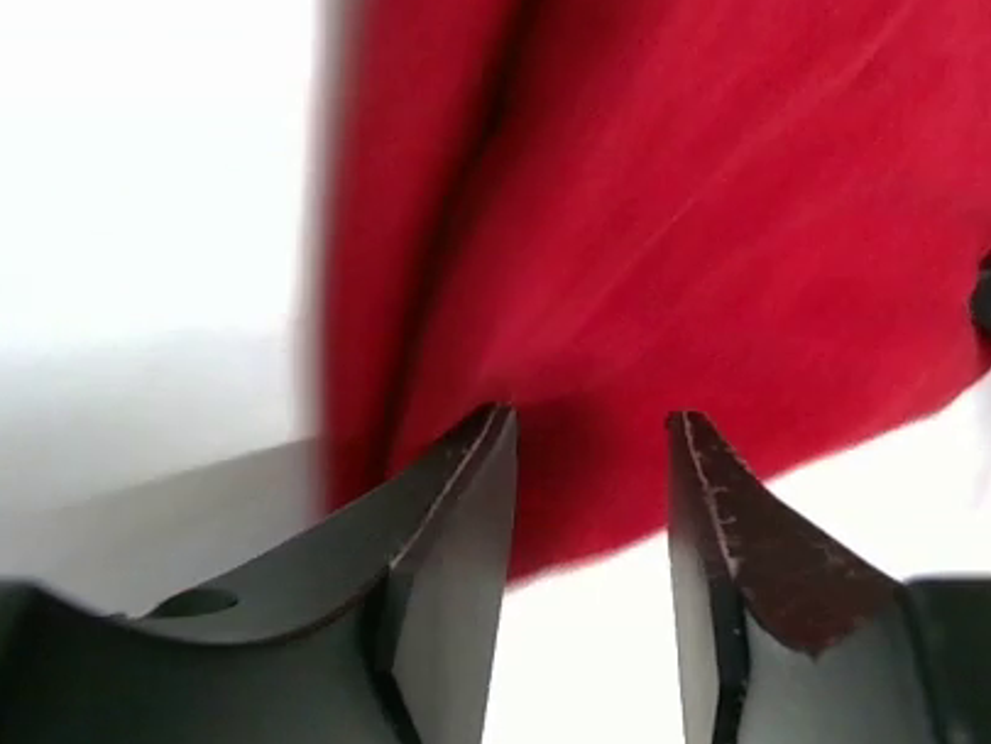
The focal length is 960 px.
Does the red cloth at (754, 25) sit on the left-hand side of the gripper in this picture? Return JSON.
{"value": false}
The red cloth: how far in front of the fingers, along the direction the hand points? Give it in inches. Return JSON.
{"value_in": 1.9}
